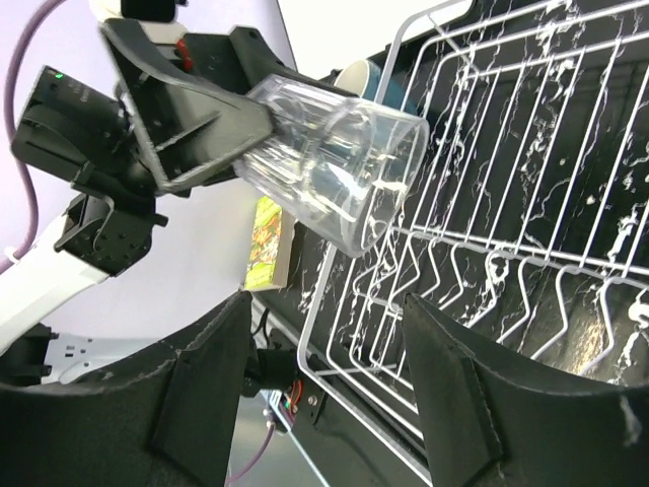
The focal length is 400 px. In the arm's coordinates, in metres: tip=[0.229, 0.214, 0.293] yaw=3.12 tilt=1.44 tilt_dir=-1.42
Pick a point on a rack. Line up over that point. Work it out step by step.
Rack: pixel (519, 228)
Spot straight below the gripper: (617, 373)
Offset right in the picture ≈ -0.041 m
Offset up in the picture ≈ 0.144 m
Picture right, in the arm's axes = (cos(yaw), sin(yaw)) = (cos(3.12), sin(3.12)) = (-1.000, 0.022)
Picture up, in the arm's axes = (-sin(yaw), cos(yaw)) = (-0.022, -1.000)
Move = offset right · picture right + offset up · picture up = -0.041 · (-1.000, 0.022) + 0.144 · (-0.022, -1.000) = (0.038, -0.145) m
Target = tip + move = (0.229, 0.214) + (0.038, -0.145) = (0.267, 0.069) m
Distance to move = √(0.038² + (-0.145)²) = 0.150 m
Already lined up (within 0.02 m)? 0.150 ≥ 0.02, so no
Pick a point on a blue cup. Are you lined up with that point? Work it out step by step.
Blue cup: pixel (359, 78)
Spot straight below the gripper: (617, 373)
Offset right in the picture ≈ -0.143 m
Offset up in the picture ≈ 0.382 m
Picture right, in the arm's axes = (cos(yaw), sin(yaw)) = (cos(3.12), sin(3.12)) = (-1.000, 0.022)
Picture up, in the arm's axes = (-sin(yaw), cos(yaw)) = (-0.022, -1.000)
Move = offset right · picture right + offset up · picture up = -0.143 · (-1.000, 0.022) + 0.382 · (-0.022, -1.000) = (0.135, -0.385) m
Target = tip + move = (0.229, 0.214) + (0.135, -0.385) = (0.364, -0.171) m
Distance to move = √(0.135² + (-0.385)²) = 0.408 m
Lined up (within 0.02 m)? 0.408 ≥ 0.02, so no
